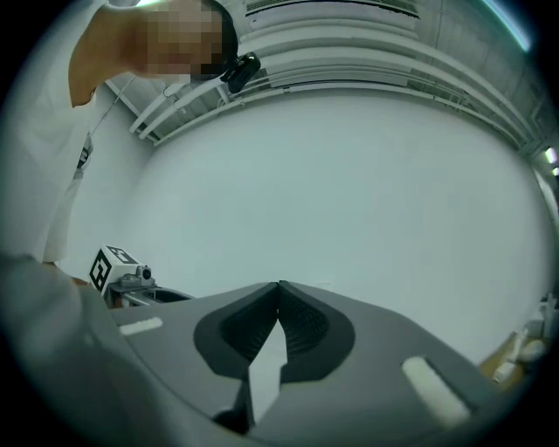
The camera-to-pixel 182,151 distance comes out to 1085 mm.
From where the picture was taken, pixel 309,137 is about 692 mm away.
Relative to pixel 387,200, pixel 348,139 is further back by 162 mm.
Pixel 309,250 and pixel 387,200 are 392 mm apart.
